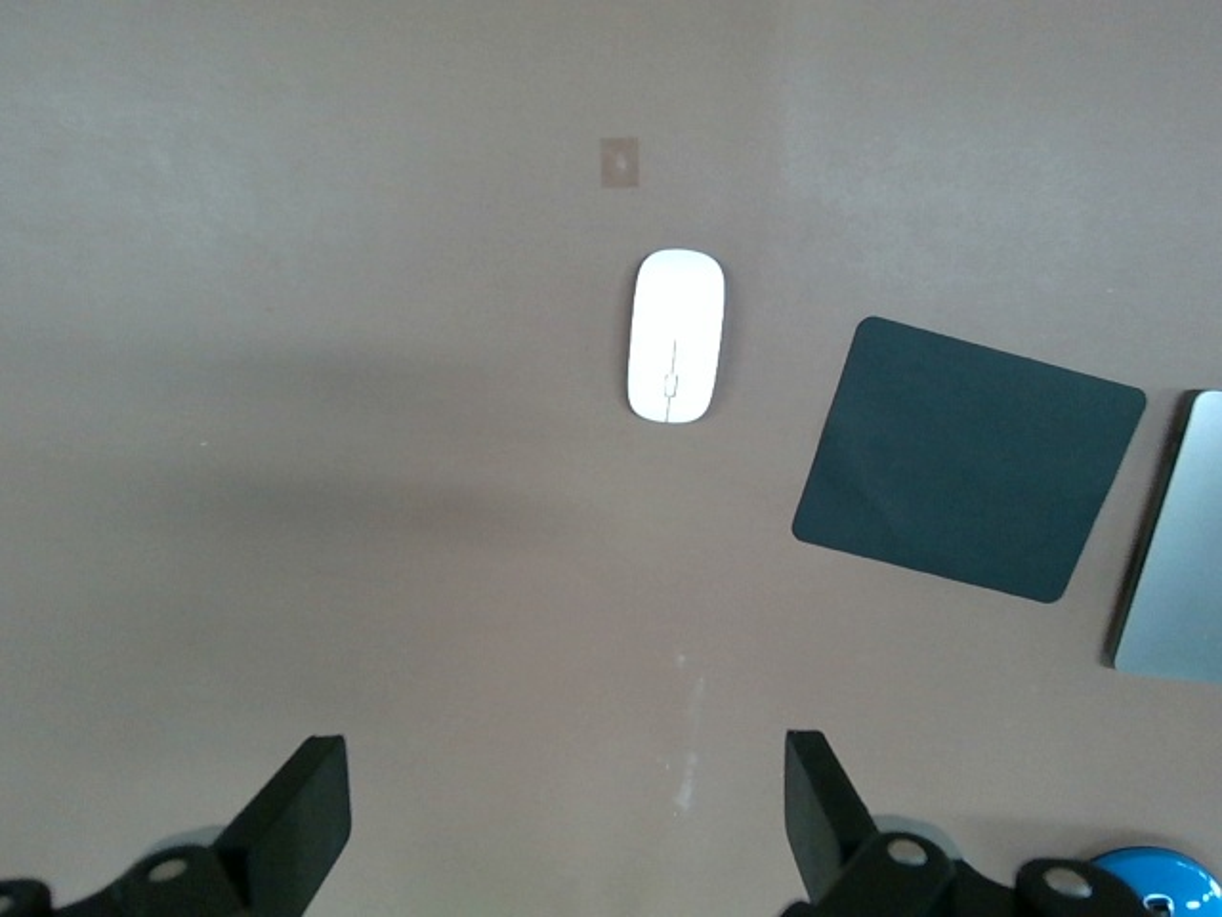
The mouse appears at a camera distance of 47.3 centimeters.
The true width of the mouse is 5.8 centimeters.
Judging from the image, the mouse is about 11.4 centimeters long.
